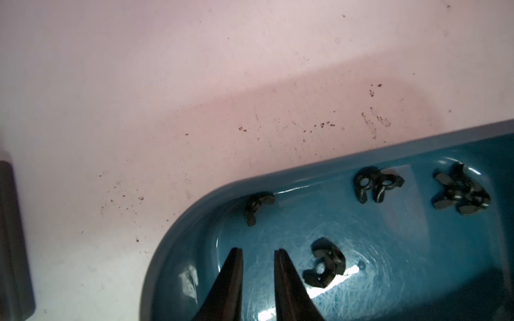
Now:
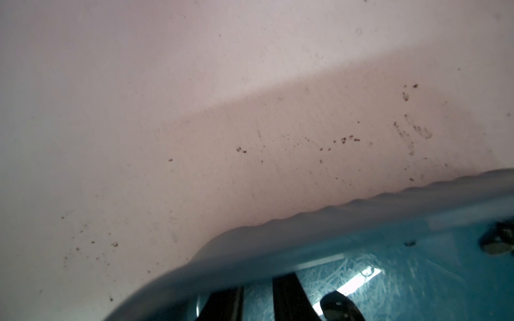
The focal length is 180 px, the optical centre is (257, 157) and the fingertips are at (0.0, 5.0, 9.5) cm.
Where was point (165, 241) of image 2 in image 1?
[181, 197]
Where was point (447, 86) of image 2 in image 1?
[404, 86]
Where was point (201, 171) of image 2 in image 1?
[211, 144]
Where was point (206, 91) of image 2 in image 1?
[215, 81]
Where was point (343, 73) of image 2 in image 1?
[323, 73]
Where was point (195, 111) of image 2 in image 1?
[206, 97]
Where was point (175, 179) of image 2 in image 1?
[190, 149]
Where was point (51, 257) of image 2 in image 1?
[91, 206]
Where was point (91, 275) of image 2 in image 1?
[122, 221]
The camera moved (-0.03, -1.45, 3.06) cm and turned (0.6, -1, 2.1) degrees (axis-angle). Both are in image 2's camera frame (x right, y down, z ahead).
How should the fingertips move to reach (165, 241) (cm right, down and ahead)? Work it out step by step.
Match in image 1: (181, 197)
Lens distortion: small
Without the rotation = (181, 197) rotated by (-0.6, 1, -2.1) degrees = (186, 201)
Shift in y = 201 - 241 = -40 px
Pixels from centre = 201 - 157 = 44 px
Depth = (focal length * move down - pixels from centre * move ahead) / shift = (180 * (-1.45) - 44 * 3.06) / (-40) = (-261 - 134.64) / (-40) = -395.64 / (-40) = 9.9 cm
Right of the camera ~ -5.1 cm
Down from the camera ~ 4.3 cm
Offset = (right, down, depth) - fingertips = (-5.1, 4.3, 9.9) - (0.0, 5.0, 9.5) = (-5.1, -0.7, 0.4) cm
Between the fingers? no
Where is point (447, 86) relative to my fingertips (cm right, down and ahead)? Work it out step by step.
Match in image 1: (404, 86)
Lens distortion: small
Without the rotation = (404, 86) rotated by (-0.6, 1, -2.1) degrees = (406, 82)
Shift in x = 406 - 447 = -41 px
Pixels from centre = 406 - 257 = 149 px
Depth = (focal length * move right - pixels from centre * move ahead) / shift = (180 * (-0.03) - 149 * 3.06) / (-41) = (-5.4 - 455.94) / (-41) = -461.34 / (-41) = 11.3 cm
Right of the camera ~ 12.0 cm
Down from the camera ~ -4.2 cm
Offset = (right, down, depth) - fingertips = (12.0, -4.2, 11.3) - (0.0, 5.0, 9.5) = (12.0, -9.2, 1.8) cm
Between the fingers? no
